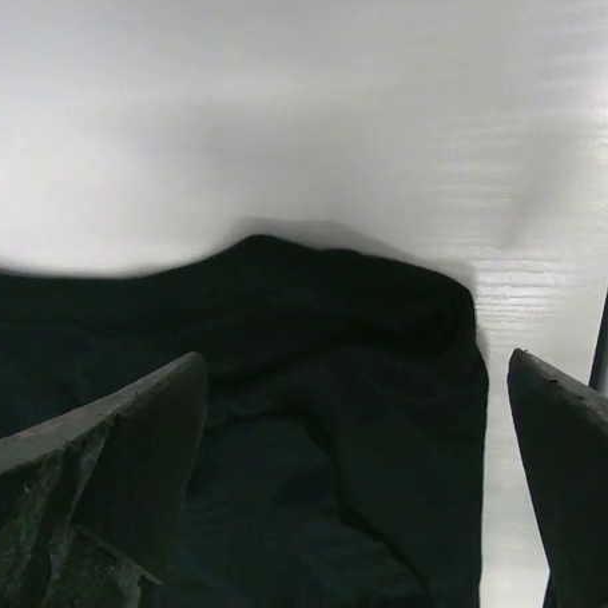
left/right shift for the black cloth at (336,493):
Left: 13 mm
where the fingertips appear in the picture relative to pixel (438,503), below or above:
Above
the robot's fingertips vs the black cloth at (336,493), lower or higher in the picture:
Higher
